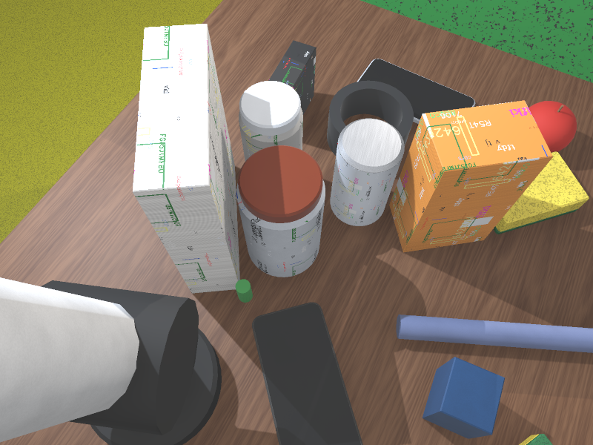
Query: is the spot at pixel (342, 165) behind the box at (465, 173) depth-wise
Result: yep
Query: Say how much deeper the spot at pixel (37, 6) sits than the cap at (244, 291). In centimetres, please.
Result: 113.5 cm more distance.
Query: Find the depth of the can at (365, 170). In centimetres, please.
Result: I'd estimate 45.4 cm.
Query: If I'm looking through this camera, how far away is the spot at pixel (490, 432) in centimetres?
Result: Somewhere near 39.8 cm.
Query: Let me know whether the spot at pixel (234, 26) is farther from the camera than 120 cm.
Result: nope
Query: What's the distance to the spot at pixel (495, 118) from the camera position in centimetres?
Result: It's roughly 42.2 cm from the lens.
